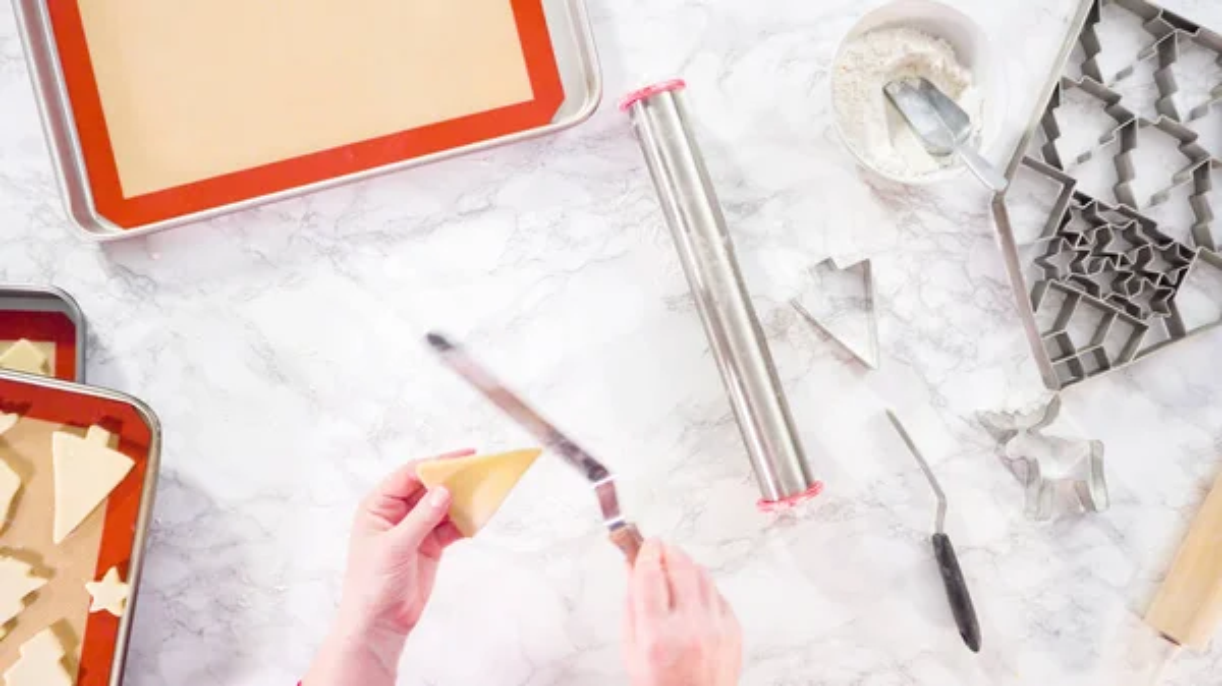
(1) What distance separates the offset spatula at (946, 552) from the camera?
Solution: 1.31 m.
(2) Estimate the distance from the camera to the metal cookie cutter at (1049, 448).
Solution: 1.32 m.
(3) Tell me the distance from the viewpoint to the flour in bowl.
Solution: 1.31 m.
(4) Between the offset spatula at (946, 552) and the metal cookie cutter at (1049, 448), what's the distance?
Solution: 0.13 m.
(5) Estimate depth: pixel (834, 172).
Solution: 1.34 m.
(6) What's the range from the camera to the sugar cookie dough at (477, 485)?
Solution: 1.23 m.
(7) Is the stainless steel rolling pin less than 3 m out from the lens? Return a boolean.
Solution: True
